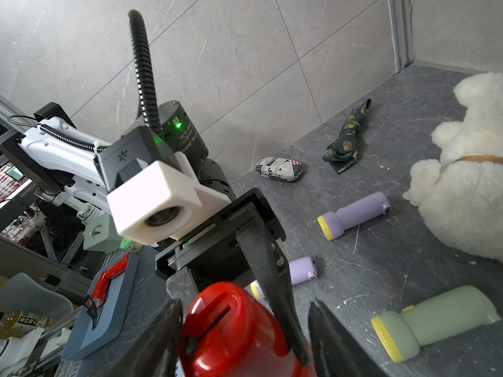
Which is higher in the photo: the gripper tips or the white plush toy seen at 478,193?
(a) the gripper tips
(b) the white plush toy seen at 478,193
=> b
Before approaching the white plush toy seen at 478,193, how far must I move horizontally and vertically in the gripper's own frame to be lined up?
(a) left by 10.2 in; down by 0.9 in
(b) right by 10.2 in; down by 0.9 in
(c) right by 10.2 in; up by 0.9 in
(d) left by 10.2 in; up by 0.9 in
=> b
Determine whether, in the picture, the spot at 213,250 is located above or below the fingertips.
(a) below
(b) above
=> b
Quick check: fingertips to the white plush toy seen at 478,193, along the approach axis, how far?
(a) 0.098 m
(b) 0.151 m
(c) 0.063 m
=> b
